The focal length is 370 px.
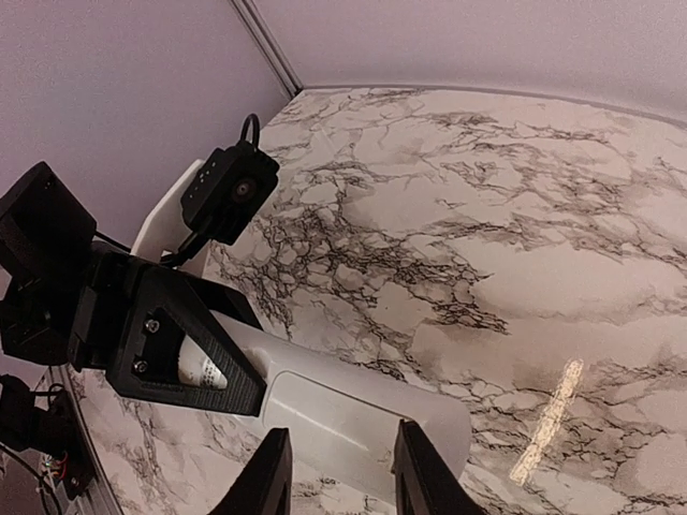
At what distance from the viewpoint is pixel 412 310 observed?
1.036 feet

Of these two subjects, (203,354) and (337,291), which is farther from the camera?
(337,291)

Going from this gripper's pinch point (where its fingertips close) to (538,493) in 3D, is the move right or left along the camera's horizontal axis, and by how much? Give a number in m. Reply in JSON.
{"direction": "right", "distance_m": 0.134}

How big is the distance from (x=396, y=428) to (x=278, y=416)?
47 mm

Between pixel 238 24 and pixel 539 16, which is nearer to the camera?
pixel 539 16

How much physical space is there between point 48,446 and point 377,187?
56.2cm

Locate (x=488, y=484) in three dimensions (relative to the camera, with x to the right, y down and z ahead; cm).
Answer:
(10.5, 15.7, 20.5)

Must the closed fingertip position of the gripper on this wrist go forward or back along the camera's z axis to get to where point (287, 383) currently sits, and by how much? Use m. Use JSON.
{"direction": "forward", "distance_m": 0.040}

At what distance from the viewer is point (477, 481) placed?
0.690ft

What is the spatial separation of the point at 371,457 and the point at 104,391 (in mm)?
483

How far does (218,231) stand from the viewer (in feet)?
0.62

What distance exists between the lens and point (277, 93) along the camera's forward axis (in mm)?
759

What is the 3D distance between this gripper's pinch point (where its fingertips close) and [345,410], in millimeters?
27

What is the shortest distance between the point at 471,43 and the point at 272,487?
1.807ft

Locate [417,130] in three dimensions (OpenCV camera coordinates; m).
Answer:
(0.109, -0.166, 0.467)

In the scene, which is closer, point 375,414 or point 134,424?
point 375,414

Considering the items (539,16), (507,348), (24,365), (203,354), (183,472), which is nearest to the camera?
(203,354)

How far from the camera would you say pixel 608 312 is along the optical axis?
0.23m

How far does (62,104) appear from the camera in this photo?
45.7 centimetres

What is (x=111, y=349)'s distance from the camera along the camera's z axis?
161 mm

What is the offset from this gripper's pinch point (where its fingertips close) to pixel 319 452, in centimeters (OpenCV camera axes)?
(-0.8, 2.0, 2.7)

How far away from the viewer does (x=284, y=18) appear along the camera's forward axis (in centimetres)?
61.0

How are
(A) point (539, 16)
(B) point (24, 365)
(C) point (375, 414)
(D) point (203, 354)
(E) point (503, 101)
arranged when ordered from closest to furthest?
(C) point (375, 414) → (D) point (203, 354) → (A) point (539, 16) → (E) point (503, 101) → (B) point (24, 365)

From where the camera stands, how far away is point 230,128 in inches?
27.66

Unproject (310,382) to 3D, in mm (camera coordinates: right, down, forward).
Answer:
(-9, 47, 131)

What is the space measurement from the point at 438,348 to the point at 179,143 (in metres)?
0.59

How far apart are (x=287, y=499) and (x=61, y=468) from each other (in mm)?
464
